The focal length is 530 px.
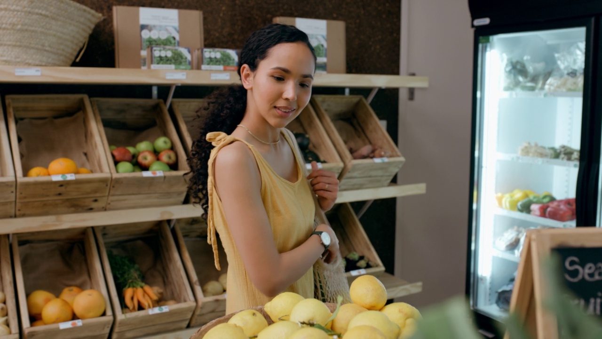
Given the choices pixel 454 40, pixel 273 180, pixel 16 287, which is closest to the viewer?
pixel 273 180

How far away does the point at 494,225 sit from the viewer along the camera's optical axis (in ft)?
10.5

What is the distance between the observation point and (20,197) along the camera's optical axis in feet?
7.14

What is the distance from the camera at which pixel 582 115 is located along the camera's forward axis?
2422mm

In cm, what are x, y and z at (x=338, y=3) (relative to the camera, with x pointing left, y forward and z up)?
(-25, 358, 111)

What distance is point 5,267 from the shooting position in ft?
7.78

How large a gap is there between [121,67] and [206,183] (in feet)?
4.12

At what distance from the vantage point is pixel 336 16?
358cm

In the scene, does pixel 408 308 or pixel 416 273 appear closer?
pixel 408 308

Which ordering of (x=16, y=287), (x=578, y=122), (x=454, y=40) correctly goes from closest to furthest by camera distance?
(x=16, y=287)
(x=578, y=122)
(x=454, y=40)

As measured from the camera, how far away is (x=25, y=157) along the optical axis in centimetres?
253

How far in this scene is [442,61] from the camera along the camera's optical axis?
3.77 m

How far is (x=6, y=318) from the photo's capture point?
7.20 feet

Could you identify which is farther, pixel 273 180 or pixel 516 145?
pixel 516 145

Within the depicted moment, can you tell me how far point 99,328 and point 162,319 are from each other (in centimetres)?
27

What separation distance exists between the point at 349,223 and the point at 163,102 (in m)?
1.34

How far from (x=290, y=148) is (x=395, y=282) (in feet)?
6.12

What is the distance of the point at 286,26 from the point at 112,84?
1.73m

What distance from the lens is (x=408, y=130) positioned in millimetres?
3971

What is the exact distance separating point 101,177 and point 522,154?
2193 millimetres

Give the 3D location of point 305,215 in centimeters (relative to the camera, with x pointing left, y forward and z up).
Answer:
(-1, 151, -13)

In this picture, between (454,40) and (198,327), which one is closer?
(198,327)

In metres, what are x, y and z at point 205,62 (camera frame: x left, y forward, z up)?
(0.47, 2.63, 0.52)
